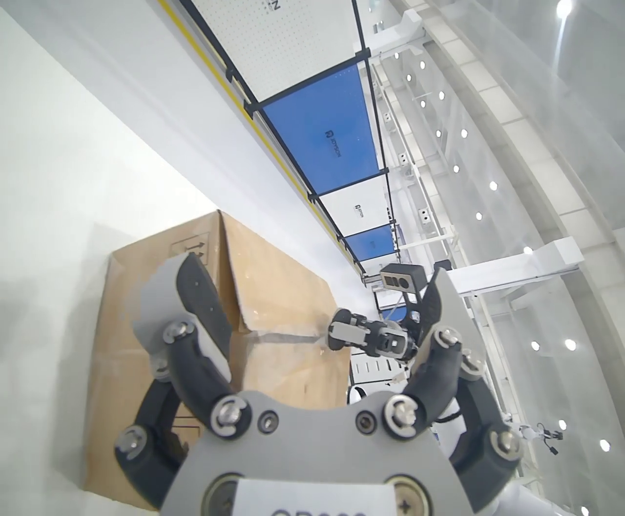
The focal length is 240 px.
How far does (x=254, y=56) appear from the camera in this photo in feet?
5.752

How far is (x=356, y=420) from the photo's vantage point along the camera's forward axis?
0.200 ft

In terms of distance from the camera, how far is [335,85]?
201.9 centimetres

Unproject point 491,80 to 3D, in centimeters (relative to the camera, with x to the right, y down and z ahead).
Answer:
(453.0, -466.5, 566.9)

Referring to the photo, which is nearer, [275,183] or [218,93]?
[218,93]

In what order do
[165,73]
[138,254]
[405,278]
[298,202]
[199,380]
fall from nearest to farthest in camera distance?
[199,380], [138,254], [405,278], [165,73], [298,202]

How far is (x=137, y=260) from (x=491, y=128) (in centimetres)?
858.5

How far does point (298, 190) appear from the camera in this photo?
2.993m

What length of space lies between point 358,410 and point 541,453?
8.879 m

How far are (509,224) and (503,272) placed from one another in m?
1.297

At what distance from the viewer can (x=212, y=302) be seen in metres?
0.102

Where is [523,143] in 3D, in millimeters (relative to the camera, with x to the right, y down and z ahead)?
(4834, -2709, 5156)

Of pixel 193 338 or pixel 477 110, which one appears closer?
pixel 193 338

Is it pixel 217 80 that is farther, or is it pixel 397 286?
pixel 217 80

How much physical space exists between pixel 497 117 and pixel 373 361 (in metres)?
6.596

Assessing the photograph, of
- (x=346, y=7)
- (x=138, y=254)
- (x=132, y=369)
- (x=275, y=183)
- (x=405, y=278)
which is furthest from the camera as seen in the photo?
(x=275, y=183)

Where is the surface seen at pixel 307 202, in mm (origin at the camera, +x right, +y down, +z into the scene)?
(-143, -776, 3237)

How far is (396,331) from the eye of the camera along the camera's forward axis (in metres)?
0.332

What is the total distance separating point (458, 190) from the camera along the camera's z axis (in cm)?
727.4

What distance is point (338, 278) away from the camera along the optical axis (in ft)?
12.785

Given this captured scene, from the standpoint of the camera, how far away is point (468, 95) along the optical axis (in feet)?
20.709

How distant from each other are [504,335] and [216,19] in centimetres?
885.1

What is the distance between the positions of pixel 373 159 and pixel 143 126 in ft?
7.981
